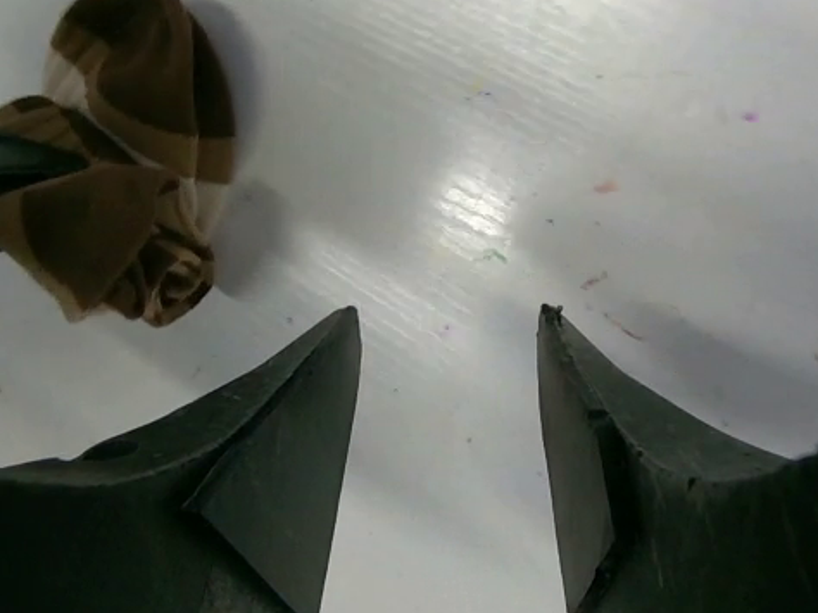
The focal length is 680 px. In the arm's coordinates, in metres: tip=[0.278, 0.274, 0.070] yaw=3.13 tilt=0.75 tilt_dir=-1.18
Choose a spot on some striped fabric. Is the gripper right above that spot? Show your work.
Striped fabric: pixel (113, 237)
Where the gripper would land: (522, 269)
Gap right in the image ≈ -0.103 m
Gap up in the image ≈ 0.013 m
Image right, in the arm's axes = (cos(yaw), sin(yaw)) = (cos(3.13), sin(3.13)) = (-1.000, 0.012)
Image up, in the arm's axes = (-sin(yaw), cos(yaw)) = (-0.012, -1.000)
Move = gap right × image right + gap up × image up = -0.103 × (-1.000, 0.012) + 0.013 × (-0.012, -1.000) = (0.103, -0.014) m
New position = tip + move = (0.278, 0.274) + (0.103, -0.014) = (0.381, 0.260) m
Length of the move = √(0.103² + (-0.014)²) = 0.104 m
Lined up (within 0.02 m)? 0.104 ≥ 0.02, so no
